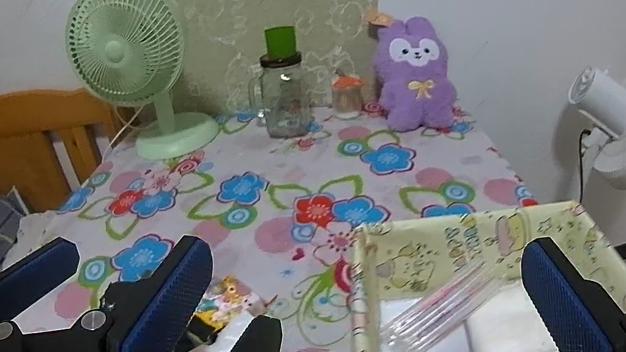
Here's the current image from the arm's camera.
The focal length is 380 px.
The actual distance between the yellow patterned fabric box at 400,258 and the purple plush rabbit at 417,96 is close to 38.0 cm.
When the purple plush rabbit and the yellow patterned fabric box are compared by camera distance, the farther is the purple plush rabbit.
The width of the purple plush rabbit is 11.8 cm.
